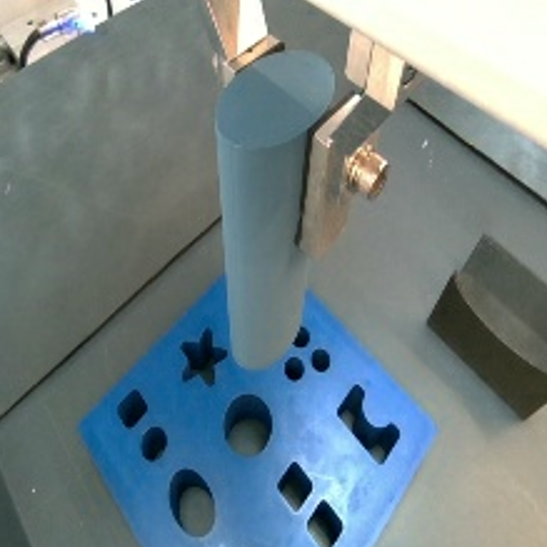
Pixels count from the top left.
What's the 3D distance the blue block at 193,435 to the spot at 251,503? ~66 millimetres
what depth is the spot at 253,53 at ~135 millimetres
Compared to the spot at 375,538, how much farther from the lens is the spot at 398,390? ~54 millimetres
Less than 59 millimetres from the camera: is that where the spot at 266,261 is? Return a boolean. False
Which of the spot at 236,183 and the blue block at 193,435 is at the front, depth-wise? The spot at 236,183
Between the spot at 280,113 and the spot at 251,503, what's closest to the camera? The spot at 280,113
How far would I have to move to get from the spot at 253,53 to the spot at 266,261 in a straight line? ~54 millimetres
